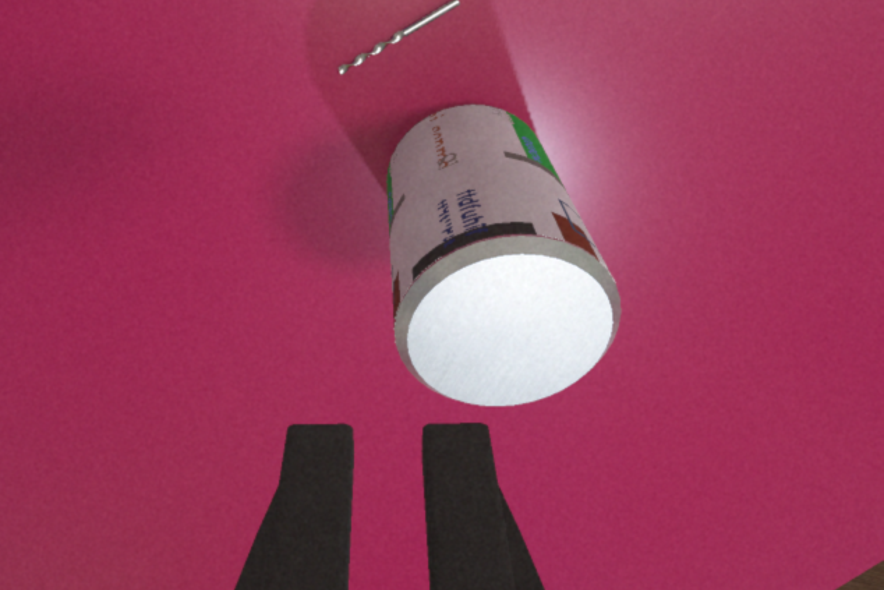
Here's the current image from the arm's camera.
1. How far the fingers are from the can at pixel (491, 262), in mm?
The can at pixel (491, 262) is 97 mm away.
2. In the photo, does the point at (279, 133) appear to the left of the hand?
Yes.
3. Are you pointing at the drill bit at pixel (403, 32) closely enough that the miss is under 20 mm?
Yes.
